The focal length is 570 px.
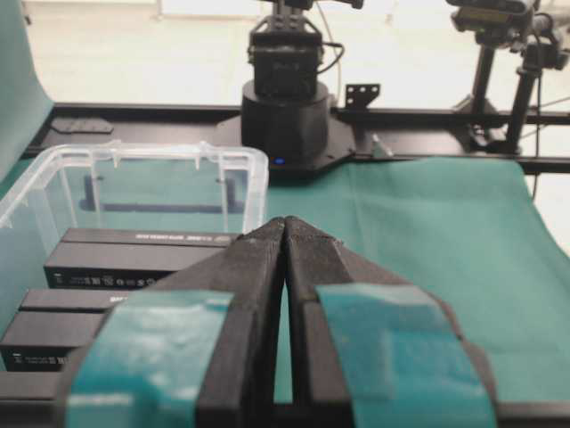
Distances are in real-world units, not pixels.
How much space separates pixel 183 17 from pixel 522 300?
11.517 feet

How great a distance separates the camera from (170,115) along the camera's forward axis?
2.962 feet

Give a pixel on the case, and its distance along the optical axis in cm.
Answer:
(250, 179), 45.0 cm

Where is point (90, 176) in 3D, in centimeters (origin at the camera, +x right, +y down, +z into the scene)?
(-15.9, -2.8, 48.7)

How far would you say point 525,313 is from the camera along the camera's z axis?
0.552 meters

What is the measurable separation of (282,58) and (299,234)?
0.589 metres

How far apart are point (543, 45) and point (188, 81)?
2.213 metres

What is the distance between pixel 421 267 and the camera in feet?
2.014

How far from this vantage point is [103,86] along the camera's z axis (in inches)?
106.35

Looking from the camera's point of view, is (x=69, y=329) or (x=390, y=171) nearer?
(x=69, y=329)

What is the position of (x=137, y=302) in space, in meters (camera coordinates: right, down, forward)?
(-0.024, 0.016, 0.098)

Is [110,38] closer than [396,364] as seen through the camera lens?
No

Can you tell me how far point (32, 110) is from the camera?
82.8 cm

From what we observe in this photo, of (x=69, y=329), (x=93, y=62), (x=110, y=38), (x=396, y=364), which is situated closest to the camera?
(x=396, y=364)

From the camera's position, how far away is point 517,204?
0.717m

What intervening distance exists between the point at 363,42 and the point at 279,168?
2.826 metres

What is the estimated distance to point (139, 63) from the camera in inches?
117.30

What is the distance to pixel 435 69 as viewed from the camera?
9.760 feet
